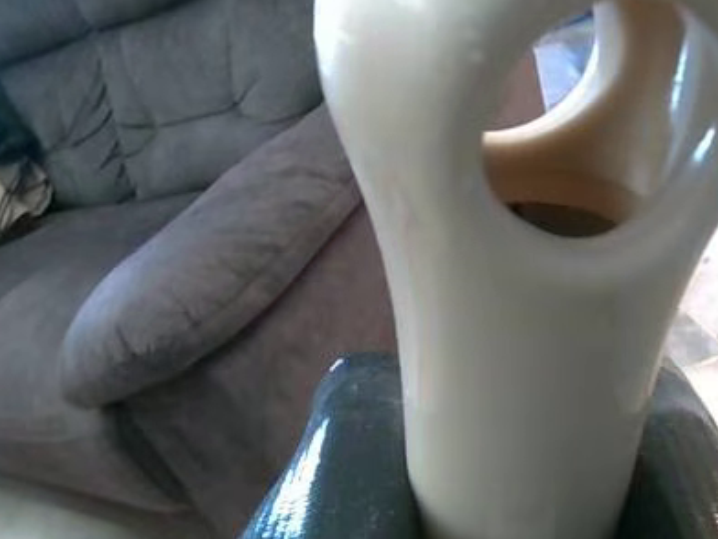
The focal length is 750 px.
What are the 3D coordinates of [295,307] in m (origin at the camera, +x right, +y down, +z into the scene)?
(-0.071, 0.044, 0.879)

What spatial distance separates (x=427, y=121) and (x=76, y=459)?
1058 millimetres

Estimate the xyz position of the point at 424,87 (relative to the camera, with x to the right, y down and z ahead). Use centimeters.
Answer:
(0.6, -1.7, 7.0)

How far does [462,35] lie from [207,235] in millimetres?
833

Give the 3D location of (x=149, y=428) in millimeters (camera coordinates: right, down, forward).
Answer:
(-255, 195, 935)

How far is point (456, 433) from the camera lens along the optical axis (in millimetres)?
59

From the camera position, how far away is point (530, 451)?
0.190 ft

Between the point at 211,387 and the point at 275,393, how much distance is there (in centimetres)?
7.1

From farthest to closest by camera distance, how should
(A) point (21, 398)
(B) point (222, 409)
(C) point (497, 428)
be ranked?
1. (A) point (21, 398)
2. (B) point (222, 409)
3. (C) point (497, 428)

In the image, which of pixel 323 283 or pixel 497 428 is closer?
pixel 497 428

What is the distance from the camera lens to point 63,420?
993 millimetres

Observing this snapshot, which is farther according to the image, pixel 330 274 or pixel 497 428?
pixel 330 274

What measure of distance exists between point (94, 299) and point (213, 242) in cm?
15.2

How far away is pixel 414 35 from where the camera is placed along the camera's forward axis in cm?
6.7

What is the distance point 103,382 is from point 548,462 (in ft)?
2.75

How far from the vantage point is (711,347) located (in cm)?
115.0

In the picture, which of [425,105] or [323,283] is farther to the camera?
[323,283]

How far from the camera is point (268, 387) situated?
85.2 cm

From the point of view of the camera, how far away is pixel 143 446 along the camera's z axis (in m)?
0.96

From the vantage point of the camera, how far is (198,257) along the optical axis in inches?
33.47

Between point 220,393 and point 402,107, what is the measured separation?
793mm

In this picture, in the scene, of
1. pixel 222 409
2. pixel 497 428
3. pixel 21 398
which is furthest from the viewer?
pixel 21 398

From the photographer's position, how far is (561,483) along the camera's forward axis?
5.9 cm
